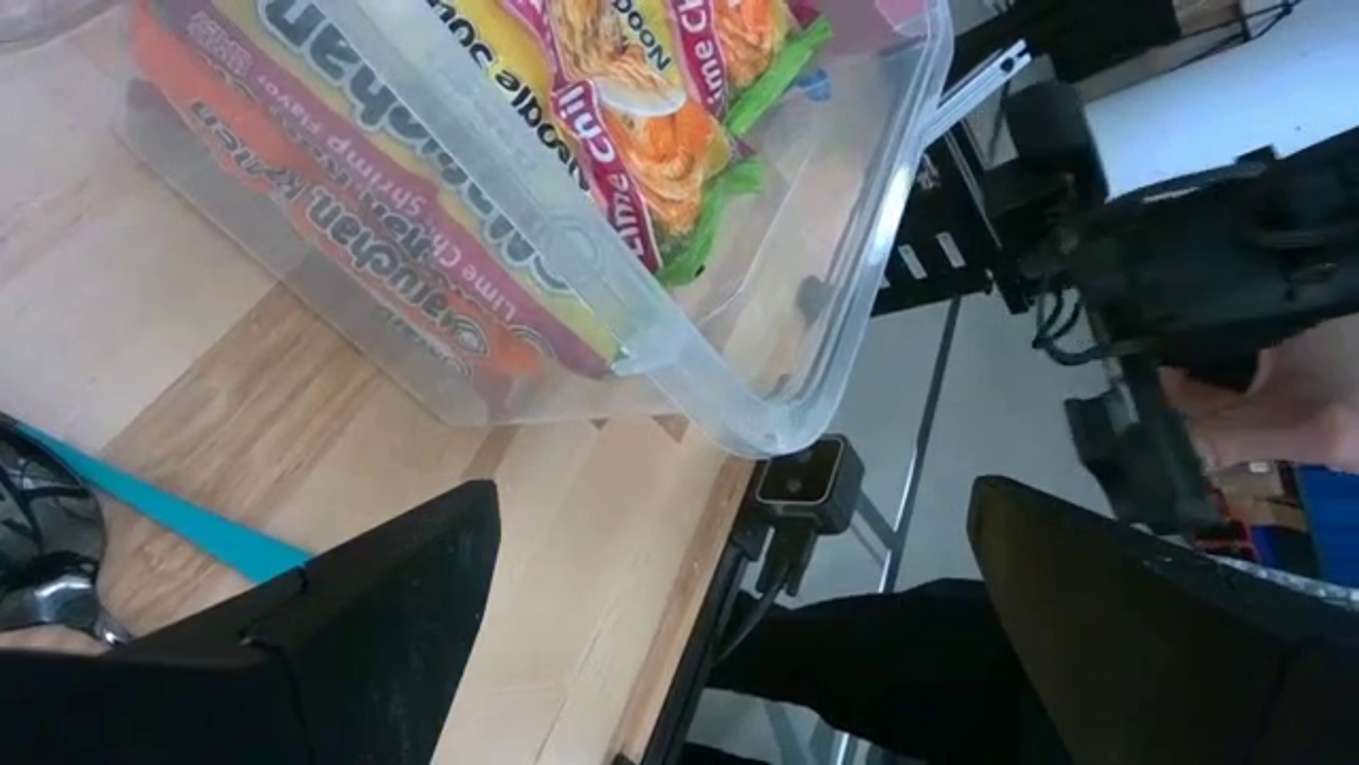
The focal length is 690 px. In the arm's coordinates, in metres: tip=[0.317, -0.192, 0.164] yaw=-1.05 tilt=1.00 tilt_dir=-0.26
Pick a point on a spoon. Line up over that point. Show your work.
Spoon: pixel (54, 538)
Spot straight below the gripper: (322, 552)
Gap right in the image: about -0.069 m
Gap up in the image: about -0.001 m
Image right, in the arm's axes = (cos(yaw), sin(yaw)) = (cos(-1.05), sin(-1.05)) = (0.498, -0.867)
Image up, in the arm's axes = (-sin(yaw), cos(yaw)) = (0.867, 0.498)
Move = gap right * image right + gap up * image up = -0.069 * (0.498, -0.867) + (-0.001) * (0.867, 0.498) = (-0.035, 0.059) m
Target = tip + move = (0.317, -0.192) + (-0.035, 0.059) = (0.282, -0.133) m
Length of the move = sqrt((-0.035)^2 + 0.059^2) = 0.069 m
Lined up already (within 0.02 m)? 0.069 >= 0.02, so no
